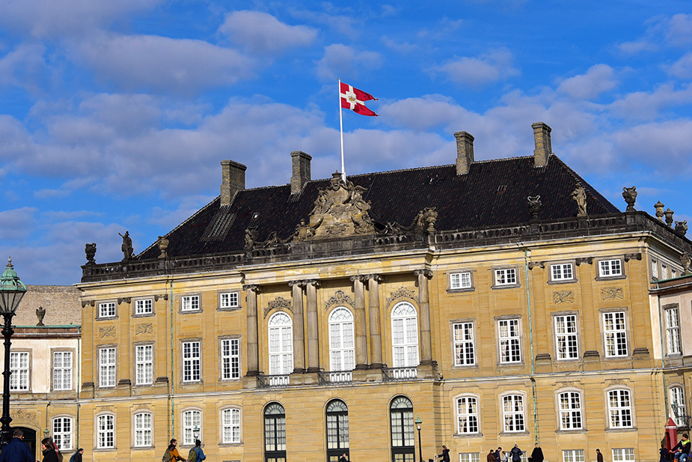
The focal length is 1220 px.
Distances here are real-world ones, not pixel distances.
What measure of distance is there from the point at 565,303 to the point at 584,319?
1204 millimetres

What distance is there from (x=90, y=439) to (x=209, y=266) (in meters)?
12.4

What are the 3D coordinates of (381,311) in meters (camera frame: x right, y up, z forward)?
(1.85, -4.27, 65.62)

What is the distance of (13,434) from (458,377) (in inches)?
1711

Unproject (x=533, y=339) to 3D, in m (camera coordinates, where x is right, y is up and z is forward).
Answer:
(9.46, -5.44, 62.69)

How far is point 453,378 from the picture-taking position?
210 feet

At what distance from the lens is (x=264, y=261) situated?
6810 cm

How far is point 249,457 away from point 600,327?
65.9 ft

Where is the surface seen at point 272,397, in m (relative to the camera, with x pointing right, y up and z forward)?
(-3.99, -8.95, 66.92)

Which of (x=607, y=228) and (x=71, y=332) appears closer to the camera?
(x=607, y=228)

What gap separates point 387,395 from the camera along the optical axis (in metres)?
64.4

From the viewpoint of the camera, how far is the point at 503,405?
2481 inches

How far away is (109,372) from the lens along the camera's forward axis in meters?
72.4

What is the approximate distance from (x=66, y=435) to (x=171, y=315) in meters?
10.1

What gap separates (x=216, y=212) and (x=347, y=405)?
654 inches

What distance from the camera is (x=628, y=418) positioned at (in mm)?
60182

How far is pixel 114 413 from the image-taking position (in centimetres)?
7138

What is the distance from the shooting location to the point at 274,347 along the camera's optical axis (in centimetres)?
6823

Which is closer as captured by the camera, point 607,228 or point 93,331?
point 607,228

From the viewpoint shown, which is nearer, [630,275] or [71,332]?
[630,275]

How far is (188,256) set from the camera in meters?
71.6
